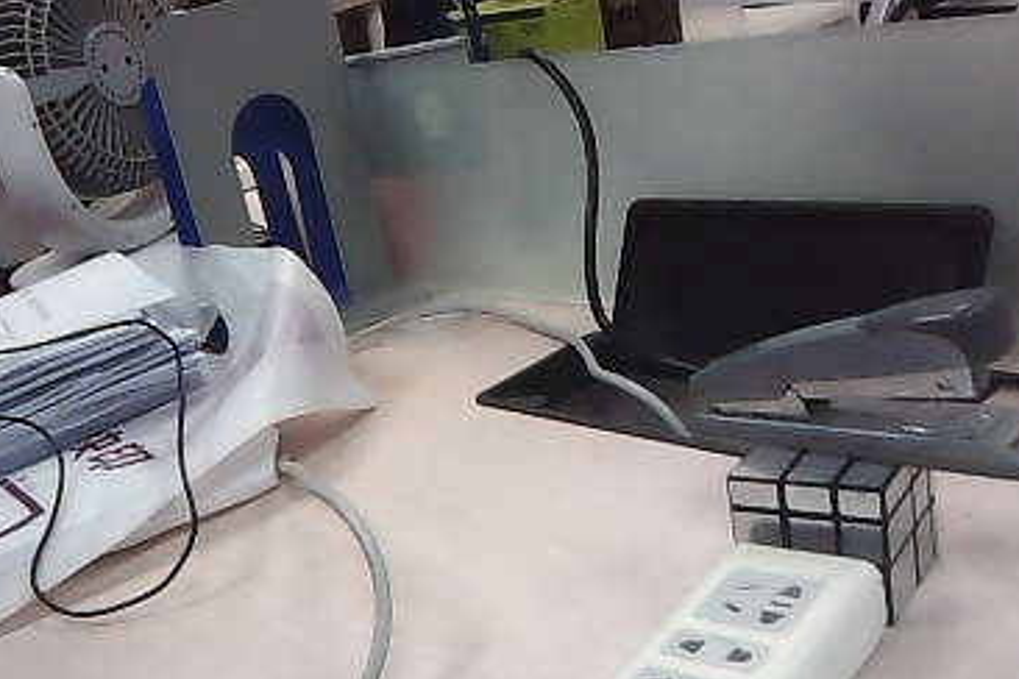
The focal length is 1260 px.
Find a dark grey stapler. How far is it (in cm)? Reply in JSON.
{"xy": [883, 385], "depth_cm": 44.3}
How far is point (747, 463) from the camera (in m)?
0.482
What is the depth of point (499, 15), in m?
0.980
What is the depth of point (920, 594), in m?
0.475
